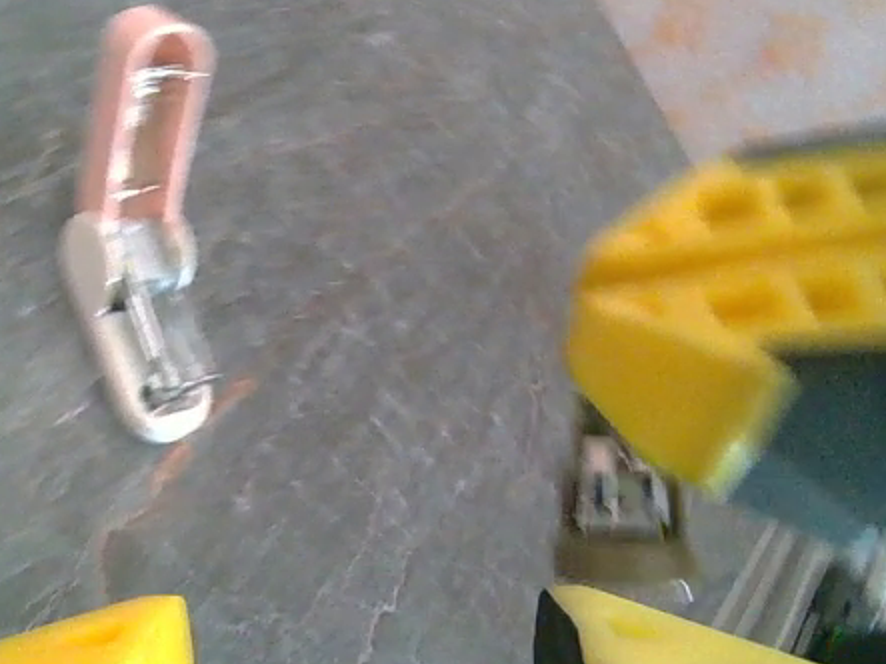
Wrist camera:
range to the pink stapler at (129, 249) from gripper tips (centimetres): 15.1
